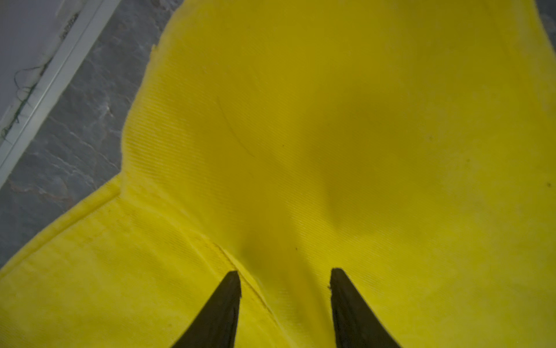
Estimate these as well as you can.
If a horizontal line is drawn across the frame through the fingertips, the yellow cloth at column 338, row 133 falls above it.
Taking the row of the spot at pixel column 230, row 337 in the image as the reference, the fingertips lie above it.
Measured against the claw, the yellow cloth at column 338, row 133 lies right.
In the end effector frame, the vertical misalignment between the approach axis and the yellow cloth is 0.057 m up.
